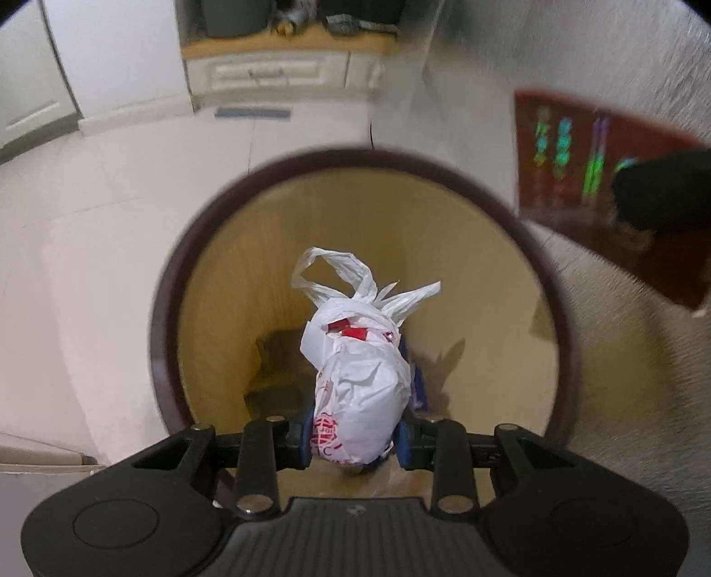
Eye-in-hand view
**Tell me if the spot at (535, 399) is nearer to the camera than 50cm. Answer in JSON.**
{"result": true}

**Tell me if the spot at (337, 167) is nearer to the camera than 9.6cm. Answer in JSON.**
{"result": false}

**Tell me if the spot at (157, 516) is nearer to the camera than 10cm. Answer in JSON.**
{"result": true}

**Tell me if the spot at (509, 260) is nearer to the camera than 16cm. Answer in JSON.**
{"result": false}

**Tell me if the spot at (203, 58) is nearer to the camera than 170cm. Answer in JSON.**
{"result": true}

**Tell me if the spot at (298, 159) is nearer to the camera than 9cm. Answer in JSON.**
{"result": false}

